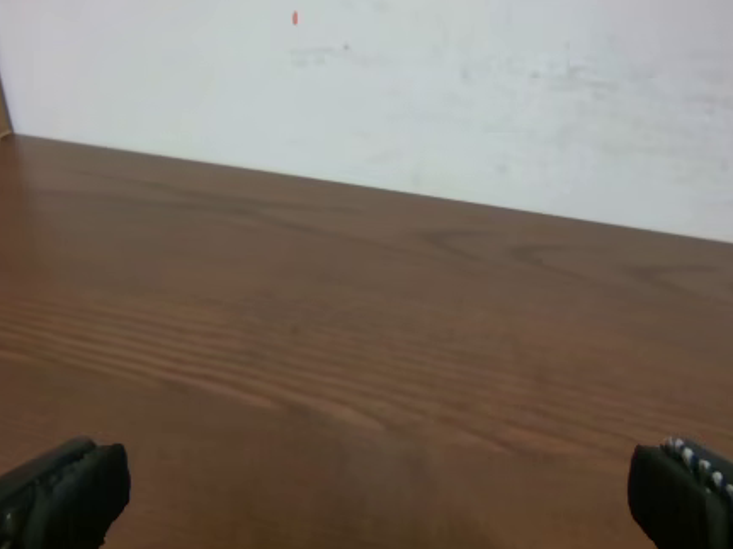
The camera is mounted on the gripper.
How far does the arm still need to advance before the fingertips are even with the wooden side board at (381,367) (millimetres)? Just the number.
232
